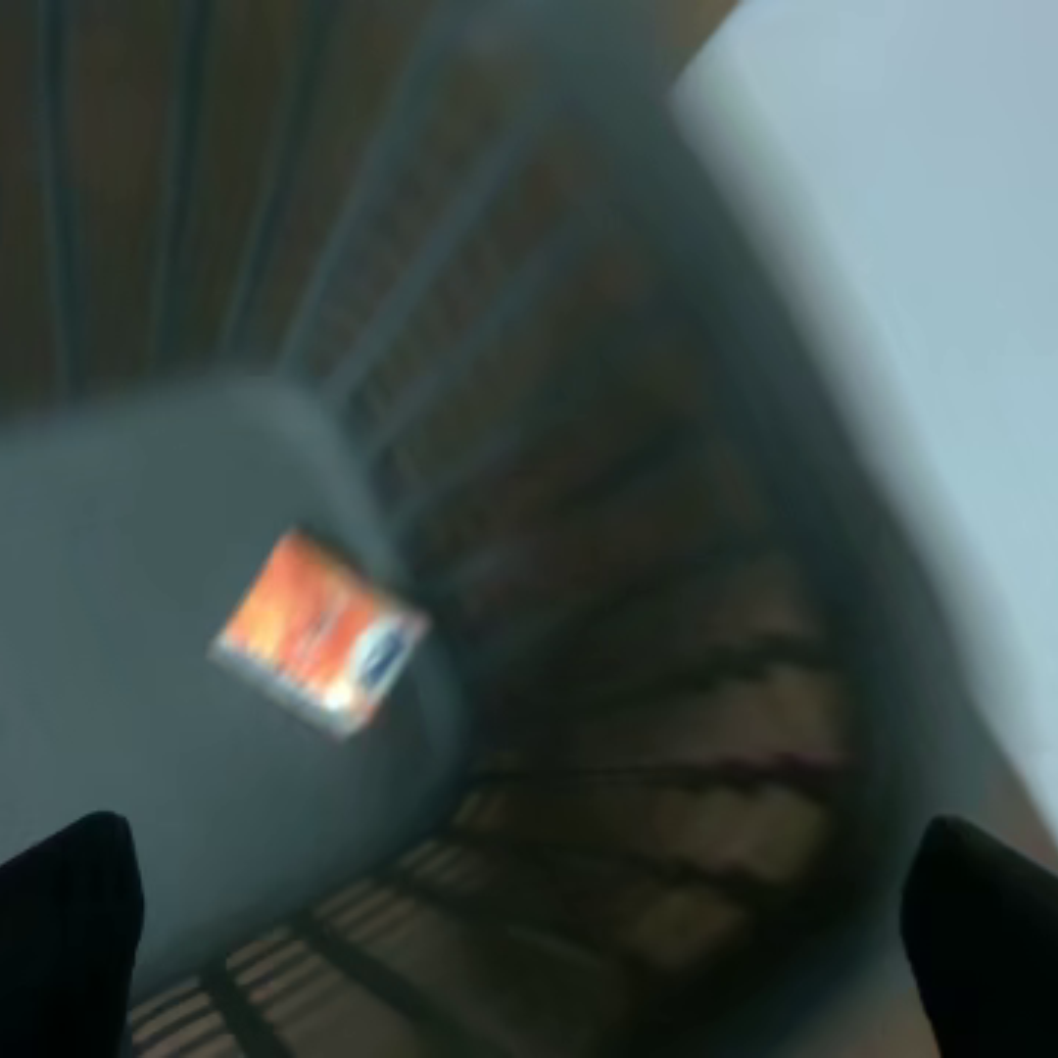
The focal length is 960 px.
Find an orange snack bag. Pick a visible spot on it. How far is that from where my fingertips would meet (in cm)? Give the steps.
Where the fingertips would meet: at (505, 868), depth ≈ 9.5 cm
Orange snack bag: at (315, 636), depth ≈ 40.4 cm
Ahead = object depth - fingertip depth = 40.4 - 9.5 = 30.9 cm
Right of the fingertips ≈ -8.3 cm
Down from the fingertips ≈ 1.1 cm
Straight-line distance = √(ahead² + right² + down²) = √(30.9² + (-8.3)² + 1.1²) = 32.0 cm
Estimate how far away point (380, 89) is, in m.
0.289
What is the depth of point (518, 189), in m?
0.299
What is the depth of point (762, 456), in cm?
26.5
